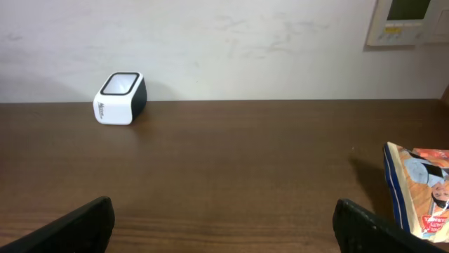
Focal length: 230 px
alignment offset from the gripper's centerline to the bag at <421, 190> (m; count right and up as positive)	[0.230, -0.106]
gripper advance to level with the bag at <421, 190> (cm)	13.7
